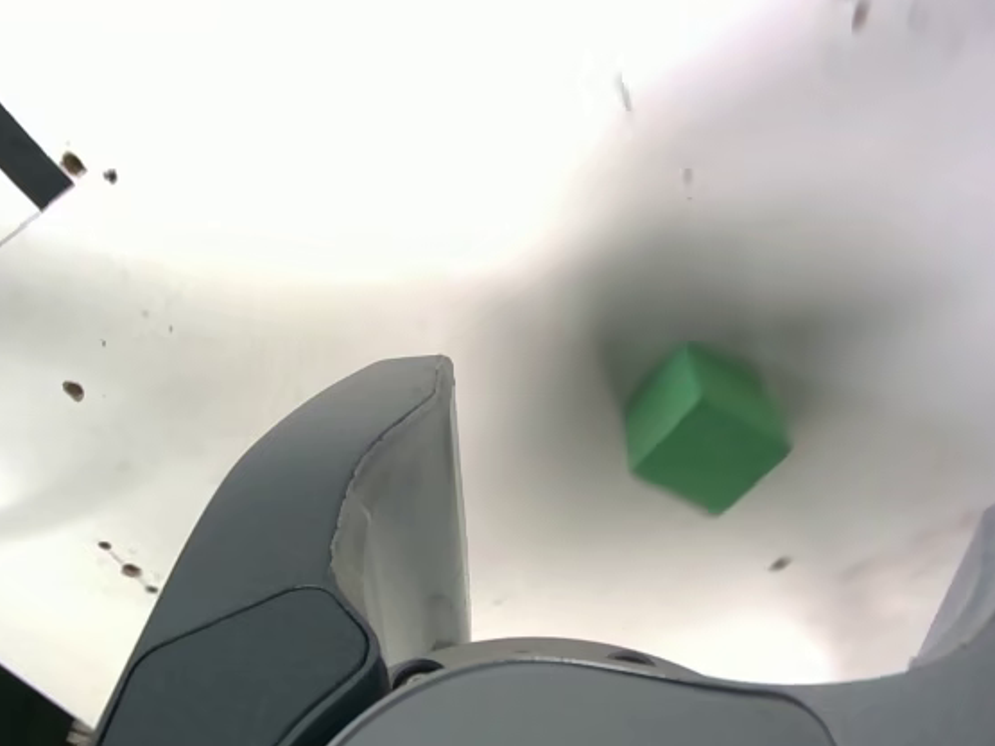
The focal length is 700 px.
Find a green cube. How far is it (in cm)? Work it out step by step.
Position in the image: (707, 434)
Endpoints: (649, 377), (756, 483)
Size in pixels = sqrt((756 - 649)^2 + (483 - 377)^2) = 151 px
Actual size: about 5.5 cm
Depth = focal length * actual size / size in pixels = 700 * 5.5 / 151 = 25.5 cm
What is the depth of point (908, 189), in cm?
22.2
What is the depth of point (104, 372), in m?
0.30
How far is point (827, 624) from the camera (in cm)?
34.3
